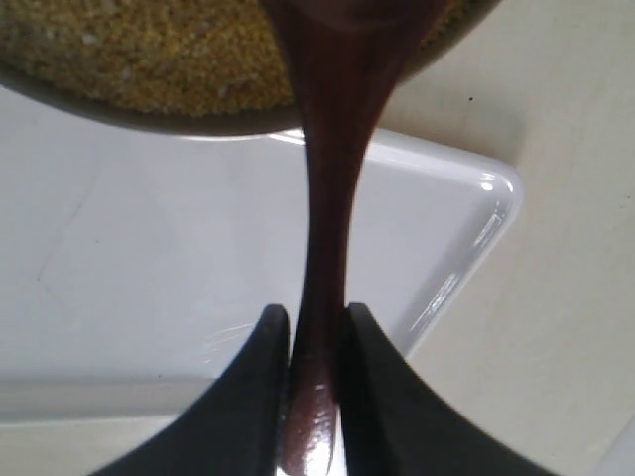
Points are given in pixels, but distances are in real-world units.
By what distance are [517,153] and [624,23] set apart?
0.07 meters

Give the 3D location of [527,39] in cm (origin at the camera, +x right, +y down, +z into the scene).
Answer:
(8.9, -7.5, 20.8)

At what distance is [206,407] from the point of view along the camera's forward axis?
2.94 inches

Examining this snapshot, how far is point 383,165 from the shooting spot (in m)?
0.22

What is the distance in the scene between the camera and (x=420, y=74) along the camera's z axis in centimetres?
20.2

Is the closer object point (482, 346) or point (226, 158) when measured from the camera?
point (226, 158)

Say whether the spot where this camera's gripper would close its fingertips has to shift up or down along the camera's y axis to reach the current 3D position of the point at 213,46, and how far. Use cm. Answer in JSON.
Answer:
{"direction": "up", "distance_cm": 6.9}

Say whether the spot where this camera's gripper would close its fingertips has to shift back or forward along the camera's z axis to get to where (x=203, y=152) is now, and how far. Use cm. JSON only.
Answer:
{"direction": "forward", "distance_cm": 7.3}

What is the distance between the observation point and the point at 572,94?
235 millimetres

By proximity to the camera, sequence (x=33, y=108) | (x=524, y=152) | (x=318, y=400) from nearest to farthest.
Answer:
(x=318, y=400)
(x=33, y=108)
(x=524, y=152)

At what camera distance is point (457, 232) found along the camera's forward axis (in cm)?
26.8

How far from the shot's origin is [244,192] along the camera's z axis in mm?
210

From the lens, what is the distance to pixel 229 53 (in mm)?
108

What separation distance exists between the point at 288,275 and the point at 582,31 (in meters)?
0.17

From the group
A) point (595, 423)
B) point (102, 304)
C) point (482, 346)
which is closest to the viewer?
point (102, 304)

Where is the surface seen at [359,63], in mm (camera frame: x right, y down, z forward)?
(8, -27, 87)

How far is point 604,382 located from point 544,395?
0.07 m

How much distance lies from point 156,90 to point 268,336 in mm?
59

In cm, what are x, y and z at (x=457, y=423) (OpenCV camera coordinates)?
(2.1, 3.1, 7.4)

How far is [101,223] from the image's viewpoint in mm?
199

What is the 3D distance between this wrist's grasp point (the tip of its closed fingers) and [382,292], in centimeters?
16.6

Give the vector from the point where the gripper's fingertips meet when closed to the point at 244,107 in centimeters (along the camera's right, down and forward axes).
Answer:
(-1.7, -5.9, 0.0)

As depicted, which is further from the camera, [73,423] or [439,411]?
[73,423]

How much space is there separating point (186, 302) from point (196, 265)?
2.4 centimetres

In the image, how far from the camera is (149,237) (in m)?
0.21

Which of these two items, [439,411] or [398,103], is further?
[398,103]

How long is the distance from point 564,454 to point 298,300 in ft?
1.54
